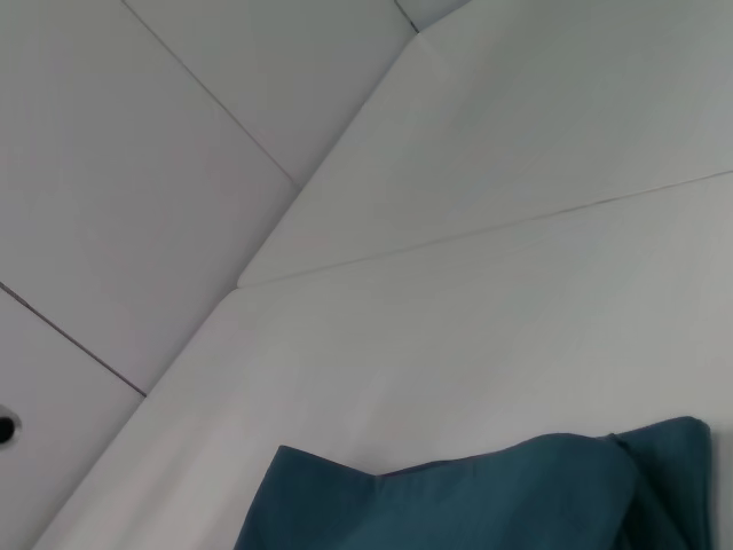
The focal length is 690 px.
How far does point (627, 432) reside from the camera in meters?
0.335

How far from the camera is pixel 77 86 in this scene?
851mm

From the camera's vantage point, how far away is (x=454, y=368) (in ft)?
1.545

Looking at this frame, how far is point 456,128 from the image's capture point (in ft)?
2.556

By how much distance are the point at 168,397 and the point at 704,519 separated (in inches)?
26.02

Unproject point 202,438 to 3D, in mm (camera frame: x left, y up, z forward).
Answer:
(166, -155, 678)

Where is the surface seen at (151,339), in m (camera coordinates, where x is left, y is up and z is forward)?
(0.284, -0.079, 0.897)

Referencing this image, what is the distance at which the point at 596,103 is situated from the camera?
59.7 cm

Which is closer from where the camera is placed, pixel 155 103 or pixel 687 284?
pixel 687 284

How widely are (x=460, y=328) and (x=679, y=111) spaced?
0.724 feet

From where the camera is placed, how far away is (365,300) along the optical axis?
63.8 cm

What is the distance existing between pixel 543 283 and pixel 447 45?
66.4 cm

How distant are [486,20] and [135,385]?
2.256 feet

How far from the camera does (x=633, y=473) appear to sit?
307 mm

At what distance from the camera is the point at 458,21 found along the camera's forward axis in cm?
108.0

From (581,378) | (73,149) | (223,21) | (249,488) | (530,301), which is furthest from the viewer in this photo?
(223,21)

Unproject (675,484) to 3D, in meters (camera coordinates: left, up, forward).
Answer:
(-0.128, -0.087, 0.297)

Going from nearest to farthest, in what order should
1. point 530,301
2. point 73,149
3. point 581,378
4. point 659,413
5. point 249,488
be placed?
1. point 659,413
2. point 581,378
3. point 530,301
4. point 249,488
5. point 73,149

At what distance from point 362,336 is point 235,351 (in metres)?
0.234

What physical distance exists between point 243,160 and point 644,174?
63.9cm

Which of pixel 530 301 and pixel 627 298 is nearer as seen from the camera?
pixel 627 298

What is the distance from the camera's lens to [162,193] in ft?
3.001
